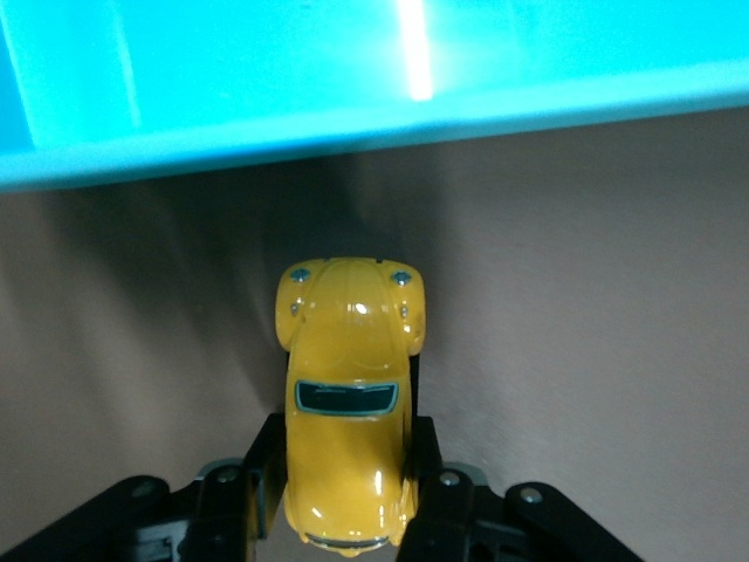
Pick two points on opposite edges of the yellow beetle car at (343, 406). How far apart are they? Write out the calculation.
Real size: about 3.8 cm
Opposite edges: (286, 409), (411, 403)
Size in the image = sqrt((411 - 286)^2 + (409 - 403)^2) = 125 px
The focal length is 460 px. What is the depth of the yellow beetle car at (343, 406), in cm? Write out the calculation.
Depth = focal length * real size / size in the image = 460 * 3.8 / 125 = 14.0 cm
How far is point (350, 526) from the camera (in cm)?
13.6
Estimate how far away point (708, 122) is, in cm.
15.1
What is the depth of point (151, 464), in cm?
17.6
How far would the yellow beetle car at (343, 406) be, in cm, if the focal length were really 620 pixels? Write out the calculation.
Depth = focal length * real size / size in the image = 620 * 3.8 / 125 = 18.8 cm
